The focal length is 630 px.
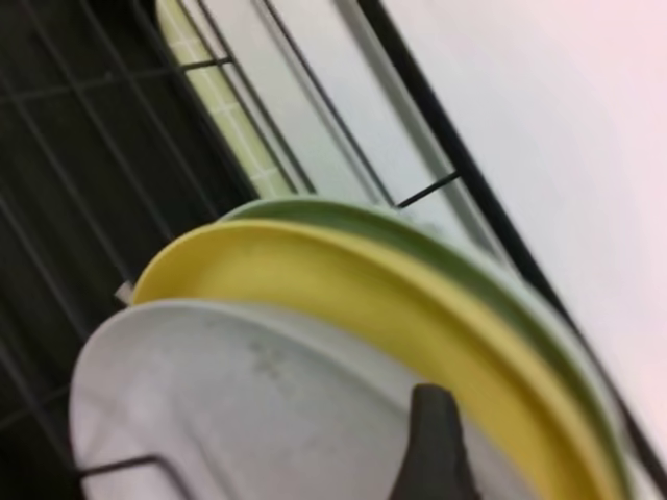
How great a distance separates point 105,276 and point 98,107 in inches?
3.58

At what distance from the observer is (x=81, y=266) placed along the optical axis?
0.984 ft

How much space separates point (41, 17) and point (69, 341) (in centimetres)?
16.8

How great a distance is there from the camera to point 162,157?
1.129 ft

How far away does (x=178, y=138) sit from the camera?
1.160 ft

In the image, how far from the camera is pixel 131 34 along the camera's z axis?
13.97 inches

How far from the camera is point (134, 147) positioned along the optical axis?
0.336 metres

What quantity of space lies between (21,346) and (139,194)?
9.7 cm

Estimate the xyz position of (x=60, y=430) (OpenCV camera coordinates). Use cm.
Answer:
(-11.0, 6.9, 27.0)

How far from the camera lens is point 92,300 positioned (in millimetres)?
298

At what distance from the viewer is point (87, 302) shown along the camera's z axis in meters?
0.296

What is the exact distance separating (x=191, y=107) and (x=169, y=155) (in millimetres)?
36

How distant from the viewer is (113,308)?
0.303 metres

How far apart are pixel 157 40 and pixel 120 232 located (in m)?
0.122

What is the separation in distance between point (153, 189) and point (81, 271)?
6.1 centimetres

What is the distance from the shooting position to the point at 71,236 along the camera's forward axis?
30.1 cm

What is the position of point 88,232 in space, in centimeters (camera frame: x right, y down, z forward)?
(-11.2, -1.7, 30.7)

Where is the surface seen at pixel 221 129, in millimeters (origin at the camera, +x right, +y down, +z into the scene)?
(-58, -81, 370)
